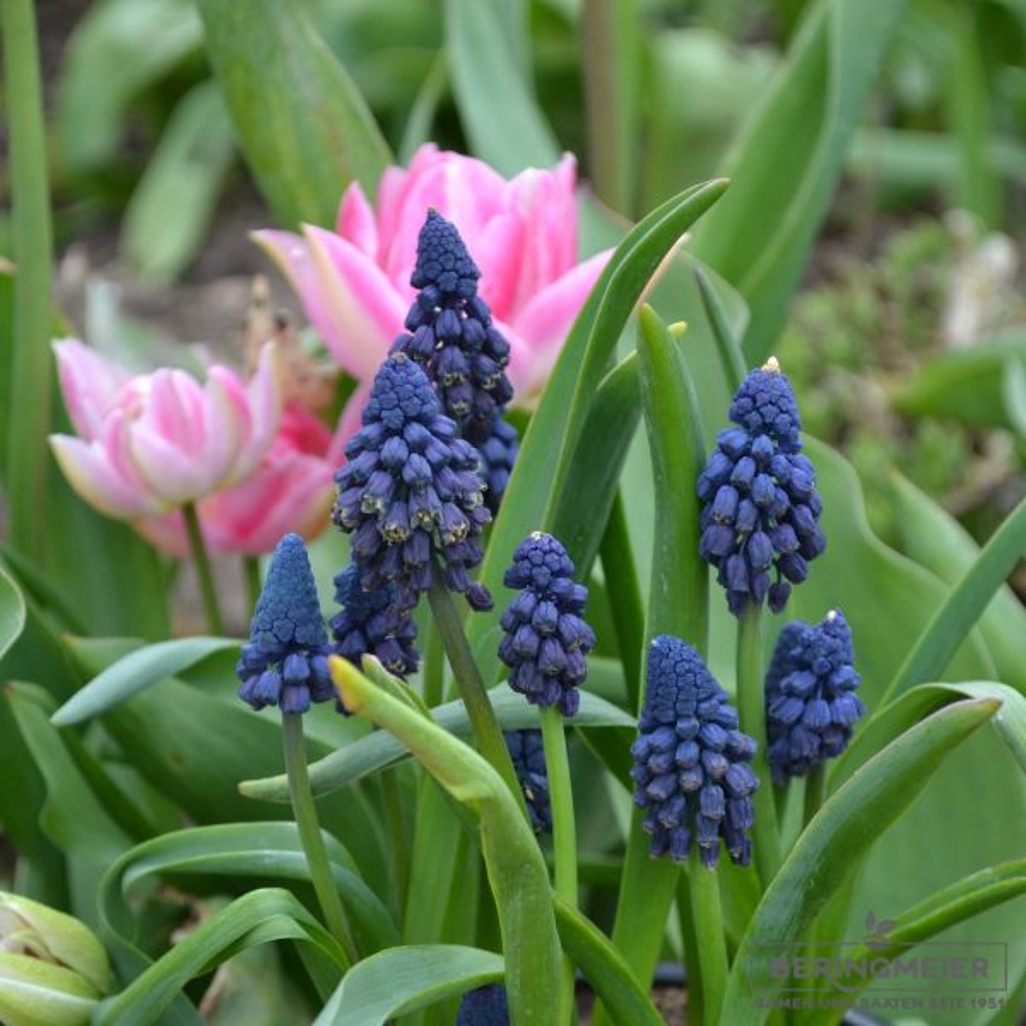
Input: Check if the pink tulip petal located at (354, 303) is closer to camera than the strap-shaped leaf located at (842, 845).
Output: no
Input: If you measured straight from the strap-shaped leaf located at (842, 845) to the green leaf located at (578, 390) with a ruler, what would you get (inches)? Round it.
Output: about 4 in
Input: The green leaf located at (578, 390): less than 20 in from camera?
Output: no
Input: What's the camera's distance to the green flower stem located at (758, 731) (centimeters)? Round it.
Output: about 61 cm
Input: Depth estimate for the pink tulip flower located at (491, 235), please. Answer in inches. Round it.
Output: about 26 in
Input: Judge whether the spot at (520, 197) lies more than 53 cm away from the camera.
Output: yes
